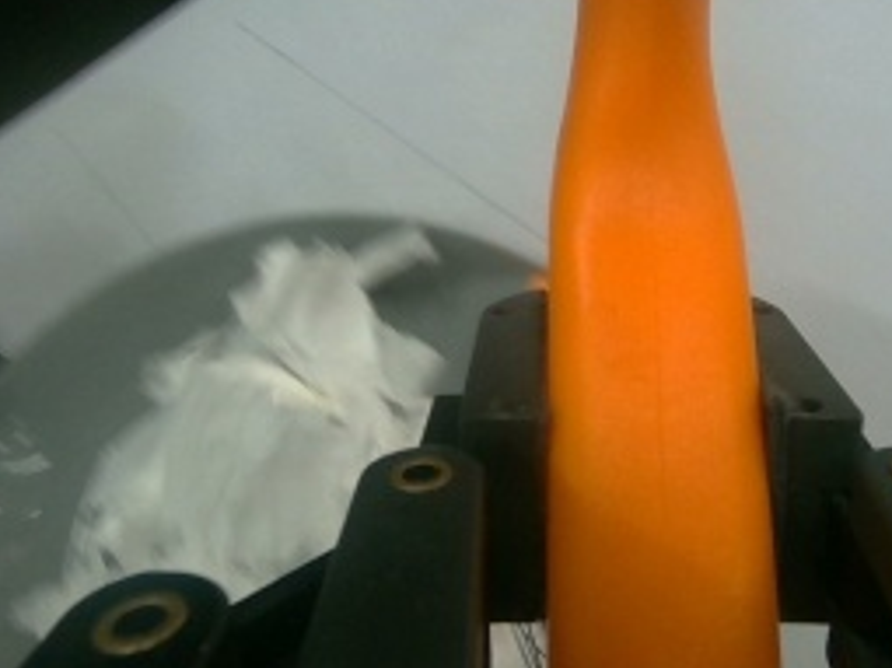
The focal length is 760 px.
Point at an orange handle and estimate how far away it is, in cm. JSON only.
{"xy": [666, 648], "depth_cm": 7.1}
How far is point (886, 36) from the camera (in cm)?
24.9
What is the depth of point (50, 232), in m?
0.307
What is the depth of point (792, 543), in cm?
7.9
